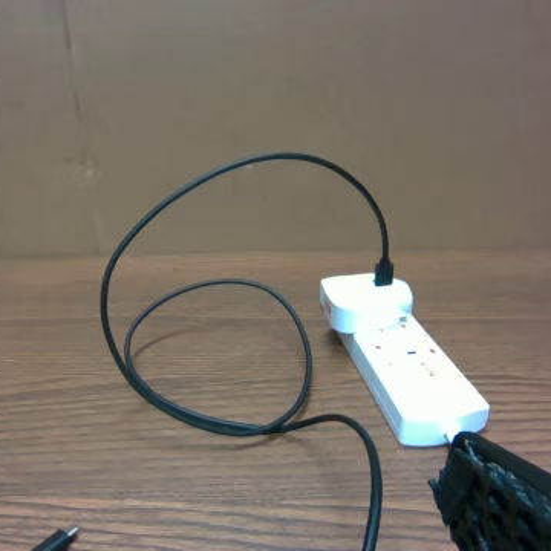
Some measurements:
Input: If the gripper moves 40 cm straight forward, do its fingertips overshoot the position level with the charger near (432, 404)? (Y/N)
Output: Y.
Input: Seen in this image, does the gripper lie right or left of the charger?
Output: Left.
